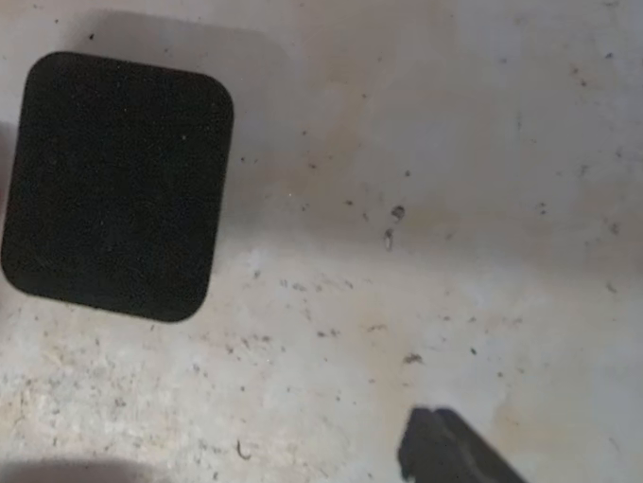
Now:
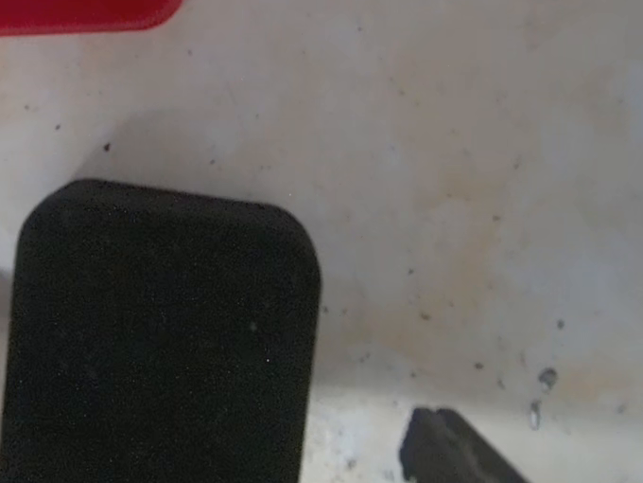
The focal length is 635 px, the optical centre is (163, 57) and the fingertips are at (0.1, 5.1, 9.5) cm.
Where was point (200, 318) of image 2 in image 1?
[149, 132]
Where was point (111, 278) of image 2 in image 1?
[89, 106]
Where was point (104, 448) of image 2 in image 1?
[78, 223]
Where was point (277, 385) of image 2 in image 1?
[199, 175]
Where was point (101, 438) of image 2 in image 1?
[77, 216]
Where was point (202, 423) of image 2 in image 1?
[147, 205]
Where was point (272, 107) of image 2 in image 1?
[210, 12]
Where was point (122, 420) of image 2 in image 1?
[92, 203]
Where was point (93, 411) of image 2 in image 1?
[72, 197]
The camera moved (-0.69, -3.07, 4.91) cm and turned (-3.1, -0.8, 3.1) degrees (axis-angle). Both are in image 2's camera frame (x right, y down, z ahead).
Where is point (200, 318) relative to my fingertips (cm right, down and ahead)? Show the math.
Same point in image 1: (149, 132)
Lens distortion: small
Corrected for the turn = (149, 132) rotated by (3.1, 0.8, -3.1) degrees = (161, 98)
Parallax in y = 98 - 318 = -220 px
Pixels from centre = 98 - 57 = 41 px
Depth = (focal length * move down - pixels from centre * move ahead) / parallax = (635 * (-3.07) - 41 * 4.91) / (-220) = (-1949.45 - 201.31) / (-220) = -2150.76 / (-220) = 9.8 cm
Right of the camera: about 0.6 cm
Down from the camera: about 3.7 cm
From the fingertips = (right, down, depth) - fingertips = (0.6, 3.7, 9.8) - (0.1, 5.1, 9.5) = (0.5, -1.4, 0.3) cm
Would closing now pinch that exact spot? maybe
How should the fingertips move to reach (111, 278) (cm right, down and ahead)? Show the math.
Same point in image 1: (89, 106)
Lens distortion: small
Corrected for the turn = (89, 106) rotated by (3.1, 0.8, -3.1) degrees = (100, 75)
Parallax in y = 75 - 278 = -203 px
Pixels from centre = 75 - 57 = 18 px
Depth = (focal length * move down - pixels from centre * move ahead) / parallax = (635 * (-3.07) - 18 * 4.91) / (-203) = (-1949.45 - 88.38) / (-203) = -2037.83 / (-203) = 10.0 cm
Right of the camera: about -0.8 cm
Down from the camera: about 3.2 cm
From the fingertips = (right, down, depth) - fingertips = (-0.8, 3.2, 10.0) - (0.1, 5.1, 9.5) = (-0.9, -1.9, 0.5) cm
Would closing now pinch that exact spot? maybe
